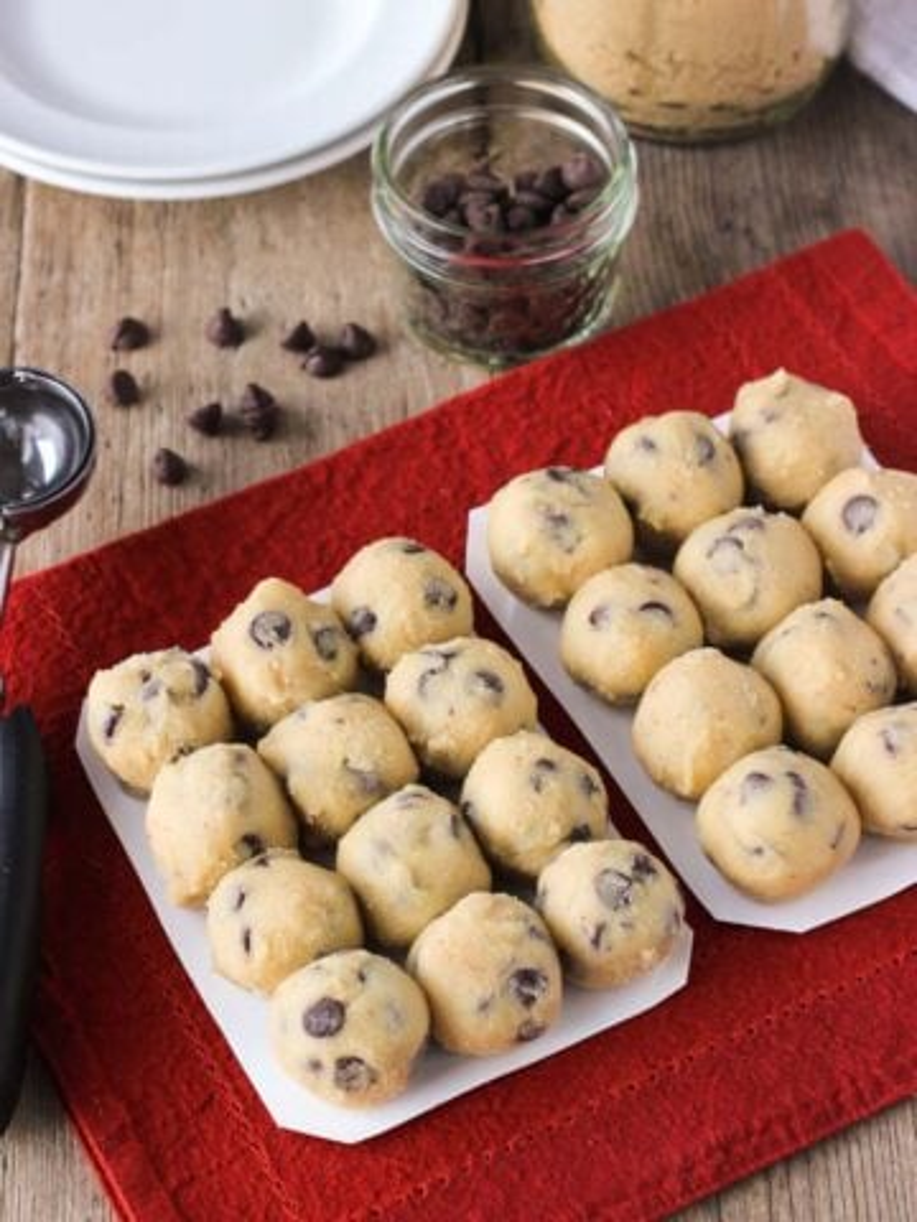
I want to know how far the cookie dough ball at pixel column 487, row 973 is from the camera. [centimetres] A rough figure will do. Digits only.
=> 70
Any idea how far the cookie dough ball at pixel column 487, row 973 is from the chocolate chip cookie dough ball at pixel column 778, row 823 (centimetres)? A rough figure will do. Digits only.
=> 8
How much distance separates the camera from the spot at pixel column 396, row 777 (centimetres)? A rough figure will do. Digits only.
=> 74
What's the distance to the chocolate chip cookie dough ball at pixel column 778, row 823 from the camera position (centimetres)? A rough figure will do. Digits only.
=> 72
